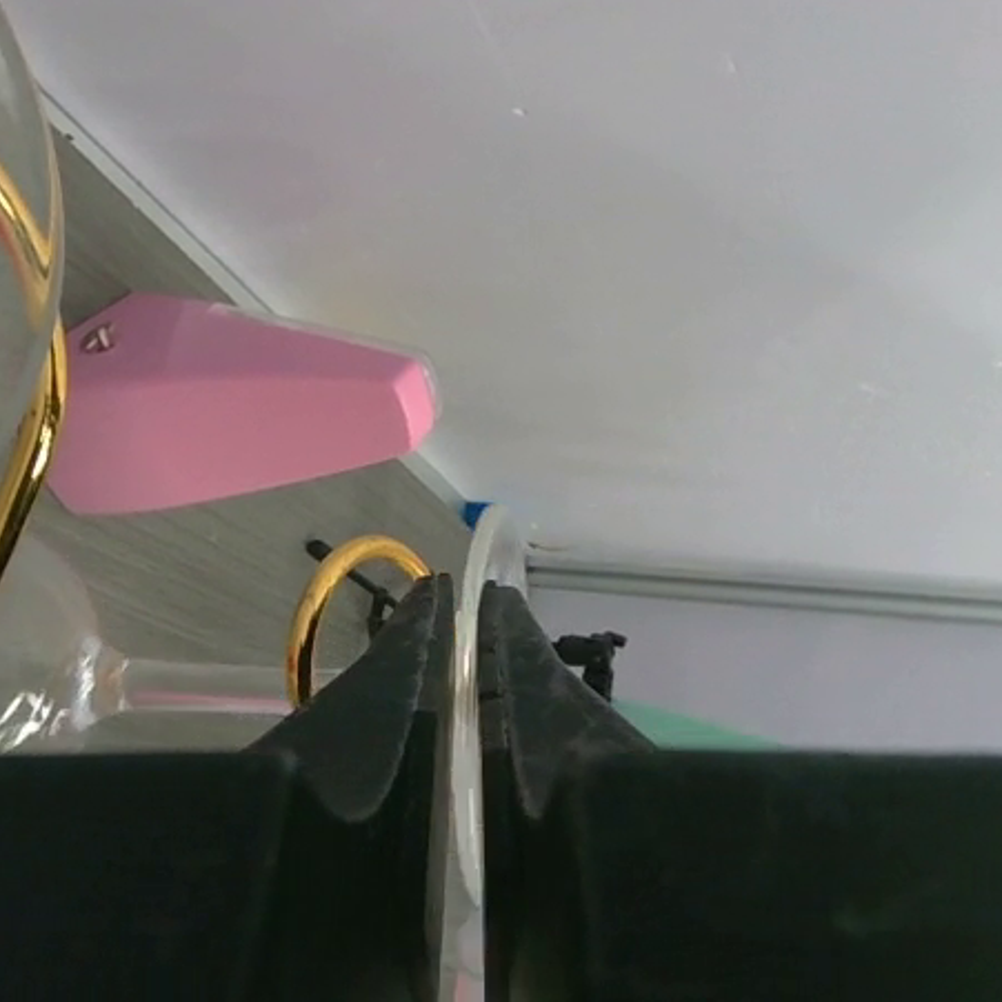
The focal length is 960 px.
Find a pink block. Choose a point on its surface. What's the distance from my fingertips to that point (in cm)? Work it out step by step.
Where the fingertips would meet: pixel (454, 589), depth ≈ 14.9 cm
Pink block: pixel (229, 403), depth ≈ 44.7 cm
Ahead = object depth − fingertip depth = 44.7 − 14.9 = 29.8 cm
Right of the fingertips ≈ -11.1 cm
Down from the fingertips ≈ -5.0 cm
Distance = √(ahead² + right² + down²) = √(29.8² + (-11.1)² + (-5.0)²) = 32.2 cm
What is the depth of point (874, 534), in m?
0.858
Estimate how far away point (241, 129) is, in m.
0.506
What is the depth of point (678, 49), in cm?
40.8
